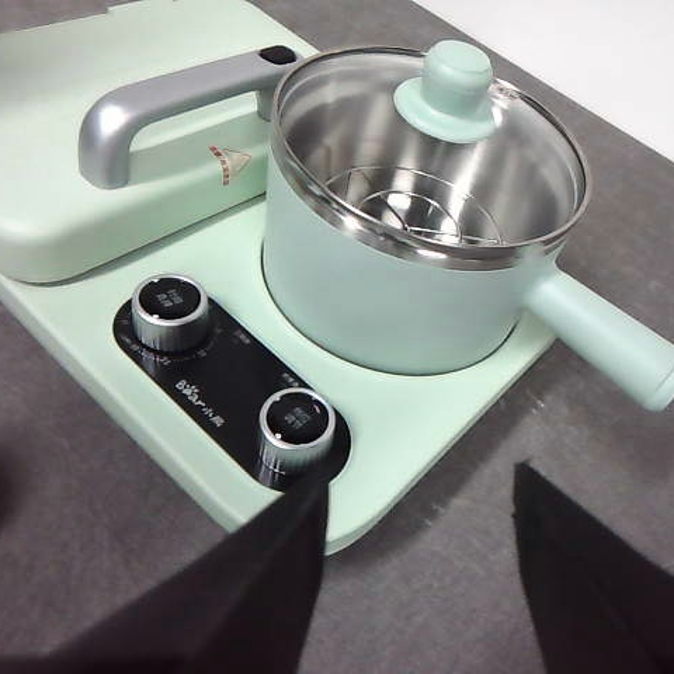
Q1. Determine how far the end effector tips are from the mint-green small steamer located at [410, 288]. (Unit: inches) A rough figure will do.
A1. 6 inches.

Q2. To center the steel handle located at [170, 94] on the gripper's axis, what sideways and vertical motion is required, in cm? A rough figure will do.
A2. Left by 12 centimetres and up by 7 centimetres.

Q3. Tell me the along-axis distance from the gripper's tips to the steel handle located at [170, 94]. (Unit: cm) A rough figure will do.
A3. 22 centimetres.

